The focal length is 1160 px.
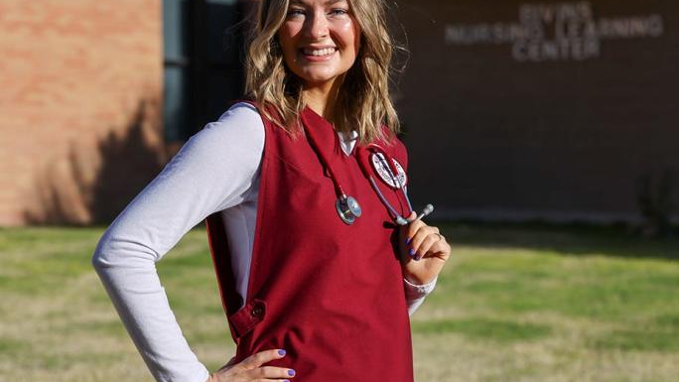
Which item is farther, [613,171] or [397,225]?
[613,171]

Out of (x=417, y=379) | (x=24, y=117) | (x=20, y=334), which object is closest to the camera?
(x=417, y=379)

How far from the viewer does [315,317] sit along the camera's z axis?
2.25 m

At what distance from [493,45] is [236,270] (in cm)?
1775

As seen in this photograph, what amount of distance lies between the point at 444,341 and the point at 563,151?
1113cm

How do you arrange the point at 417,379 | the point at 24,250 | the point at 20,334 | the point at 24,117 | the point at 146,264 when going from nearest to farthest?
the point at 146,264
the point at 417,379
the point at 20,334
the point at 24,250
the point at 24,117

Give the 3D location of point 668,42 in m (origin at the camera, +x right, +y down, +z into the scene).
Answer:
(5.12, -2.31, 17.89)

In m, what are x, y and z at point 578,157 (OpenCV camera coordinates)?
(3.91, -0.55, 18.90)

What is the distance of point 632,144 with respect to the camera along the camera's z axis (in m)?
18.4

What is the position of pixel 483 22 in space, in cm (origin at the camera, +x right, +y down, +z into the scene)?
(246, -288, 1970)

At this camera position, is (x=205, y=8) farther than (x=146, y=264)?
Yes

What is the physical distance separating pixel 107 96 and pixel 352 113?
16.5 meters

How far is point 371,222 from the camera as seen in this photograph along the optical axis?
2328mm

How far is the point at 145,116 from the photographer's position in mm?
19140

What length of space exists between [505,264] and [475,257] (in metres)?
0.69

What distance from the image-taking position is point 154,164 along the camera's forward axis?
19.4 metres

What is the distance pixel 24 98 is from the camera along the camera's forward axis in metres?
17.4

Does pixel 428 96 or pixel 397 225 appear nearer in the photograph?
pixel 397 225

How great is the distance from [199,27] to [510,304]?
10.9 meters

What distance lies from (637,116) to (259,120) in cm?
1681

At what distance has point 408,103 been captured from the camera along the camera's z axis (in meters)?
20.5

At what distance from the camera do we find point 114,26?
60.4ft

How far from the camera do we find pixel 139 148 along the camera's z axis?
62.7 feet
